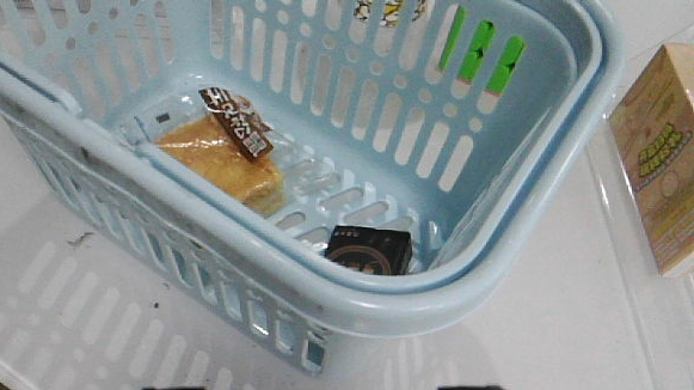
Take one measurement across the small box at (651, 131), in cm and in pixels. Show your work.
Actual span ≈ 14.3 cm
Edges: (651, 60), (651, 248)
Span in pixels = 248 - 60 = 188 px
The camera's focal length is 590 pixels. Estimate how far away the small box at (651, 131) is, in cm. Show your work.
Distance = focal length · actual span / span in pixels = 590 · 14.3 / 188 = 44.9 cm
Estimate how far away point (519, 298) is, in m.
0.426
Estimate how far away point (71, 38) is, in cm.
37.6
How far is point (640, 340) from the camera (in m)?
0.419
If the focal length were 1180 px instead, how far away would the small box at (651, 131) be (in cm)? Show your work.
Distance = focal length · actual span / span in pixels = 1180 · 14.3 / 188 = 89.8 cm
